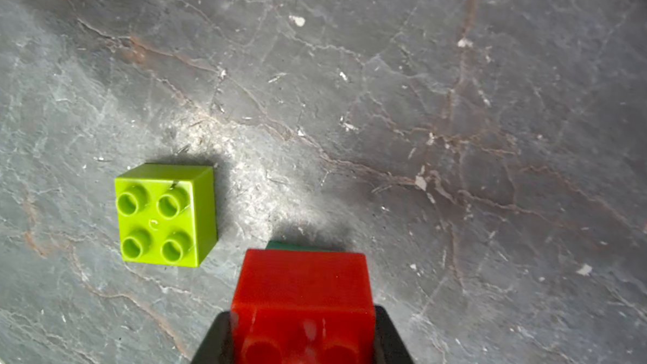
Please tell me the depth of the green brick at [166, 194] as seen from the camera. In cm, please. 12.9 cm
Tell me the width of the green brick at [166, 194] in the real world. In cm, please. 3.6 cm
